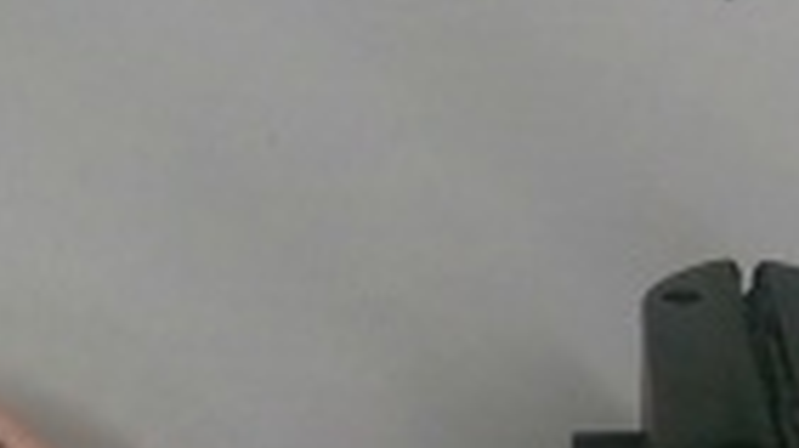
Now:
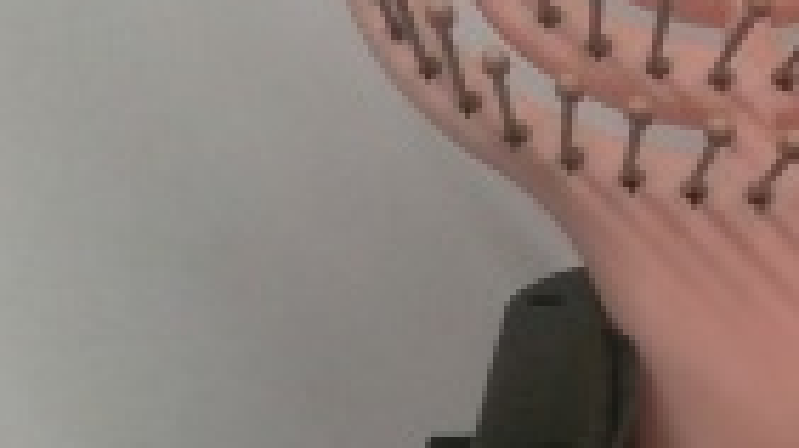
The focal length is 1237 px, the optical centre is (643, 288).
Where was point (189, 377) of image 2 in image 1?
out of view
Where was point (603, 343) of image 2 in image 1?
on the gripper
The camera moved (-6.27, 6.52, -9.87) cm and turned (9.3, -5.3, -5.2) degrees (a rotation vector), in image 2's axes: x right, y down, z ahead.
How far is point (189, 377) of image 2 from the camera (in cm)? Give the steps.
In image 1: out of view, so can't triangulate
Depth by eye ≈ 16.6 cm
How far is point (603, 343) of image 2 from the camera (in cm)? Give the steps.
In image 1: it moves with the camera, so can't triangulate
Depth by eye ≈ 9.2 cm
